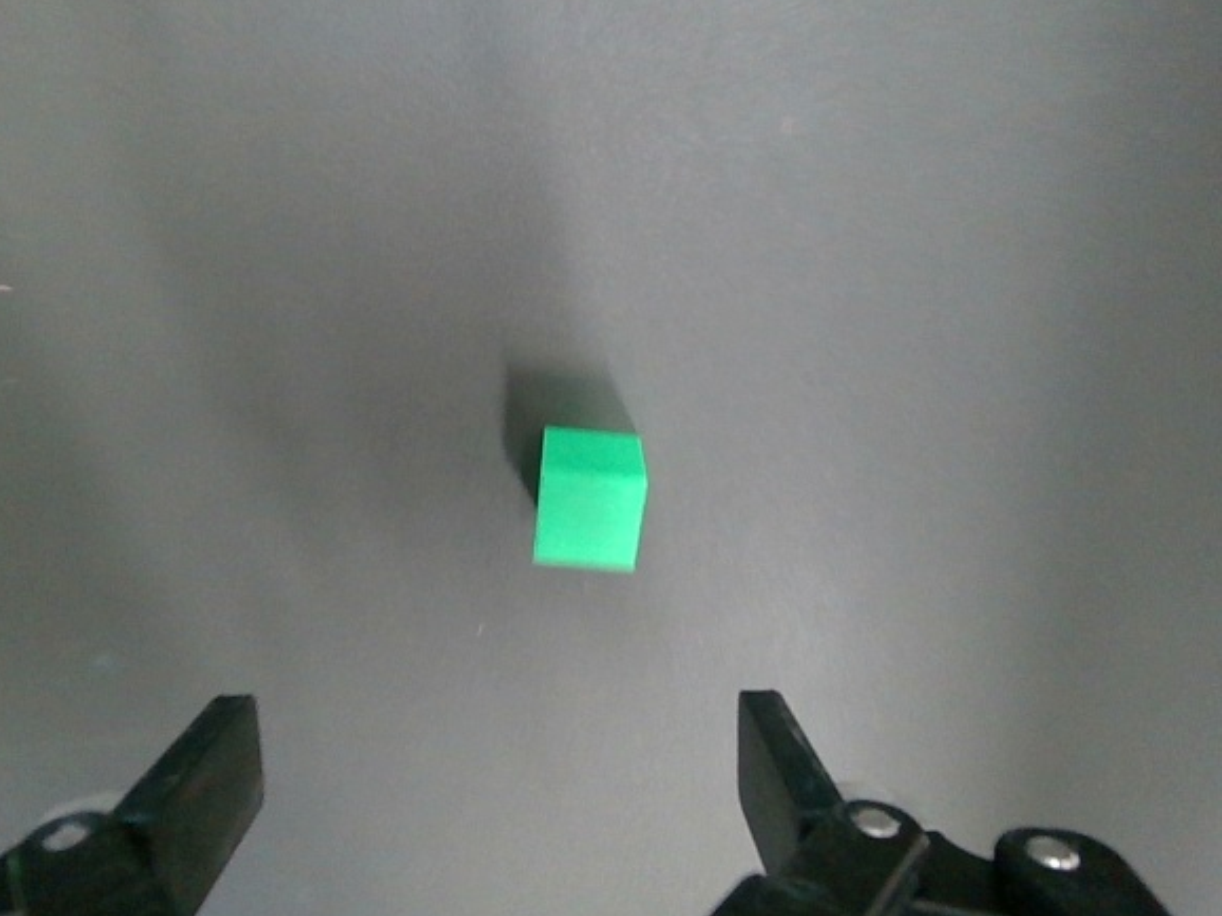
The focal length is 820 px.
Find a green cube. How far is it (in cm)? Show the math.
Position in the image: (592, 486)
Edge pixels: (585, 568), (598, 432)
Apparent size = sqrt((598 - 585)^2 + (568 - 432)^2) = 137 px
Actual size ≈ 4.8 cm
Depth = focal length * actual size / apparent size = 820 * 4.8 / 137 = 28.7 cm
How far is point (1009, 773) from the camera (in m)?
0.362
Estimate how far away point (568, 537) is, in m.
0.277
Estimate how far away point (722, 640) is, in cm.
33.4
